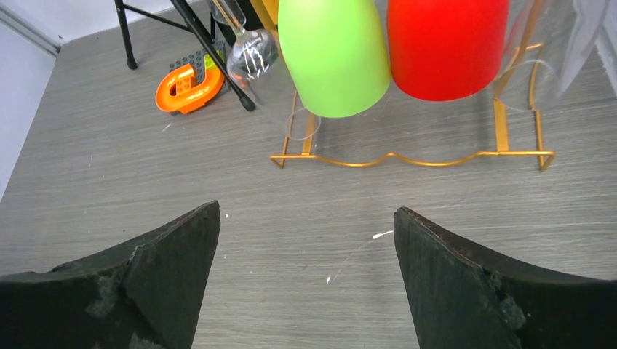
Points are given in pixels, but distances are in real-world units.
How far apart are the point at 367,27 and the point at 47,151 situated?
2.592ft

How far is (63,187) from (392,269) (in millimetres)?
661

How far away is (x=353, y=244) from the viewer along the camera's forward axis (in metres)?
0.407

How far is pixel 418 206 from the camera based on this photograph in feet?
1.304

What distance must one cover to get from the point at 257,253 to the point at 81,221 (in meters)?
0.382

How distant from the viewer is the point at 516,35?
22.8 cm

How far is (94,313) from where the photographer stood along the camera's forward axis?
0.212ft

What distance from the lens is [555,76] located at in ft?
0.791

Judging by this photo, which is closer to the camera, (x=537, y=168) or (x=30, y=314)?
(x=30, y=314)

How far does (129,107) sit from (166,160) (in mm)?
189

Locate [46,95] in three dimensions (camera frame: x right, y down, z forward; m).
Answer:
(-0.665, -0.201, 0.784)

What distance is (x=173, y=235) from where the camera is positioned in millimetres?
102

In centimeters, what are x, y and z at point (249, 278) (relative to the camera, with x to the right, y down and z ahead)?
(-8.5, 14.4, 43.6)

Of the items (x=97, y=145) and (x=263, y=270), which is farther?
(x=97, y=145)

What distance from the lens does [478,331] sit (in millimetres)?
74

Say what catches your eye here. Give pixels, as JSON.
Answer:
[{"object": "red wine glass", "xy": [445, 43]}, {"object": "wine glass rack", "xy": [500, 123]}, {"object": "green wine glass", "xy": [331, 50]}]

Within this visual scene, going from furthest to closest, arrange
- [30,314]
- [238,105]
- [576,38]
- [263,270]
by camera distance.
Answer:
[238,105] → [263,270] → [576,38] → [30,314]

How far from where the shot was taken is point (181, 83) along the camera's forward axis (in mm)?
586
